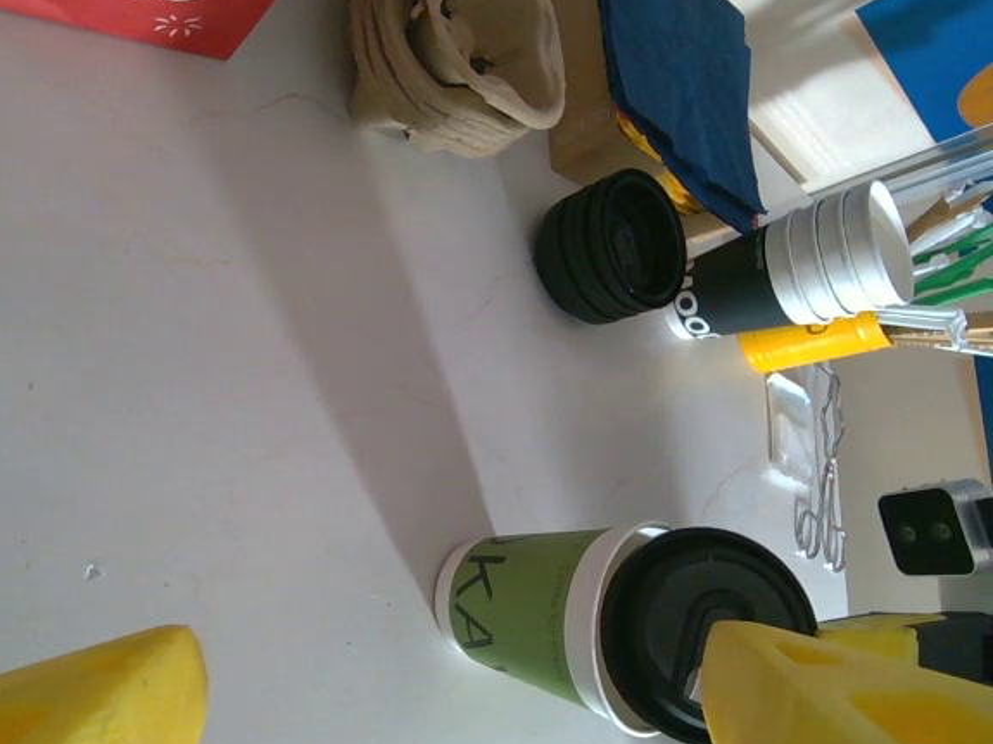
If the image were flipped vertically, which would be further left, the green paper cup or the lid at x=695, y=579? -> the green paper cup
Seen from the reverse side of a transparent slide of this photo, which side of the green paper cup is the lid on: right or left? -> left
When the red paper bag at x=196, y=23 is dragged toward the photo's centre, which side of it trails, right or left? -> left
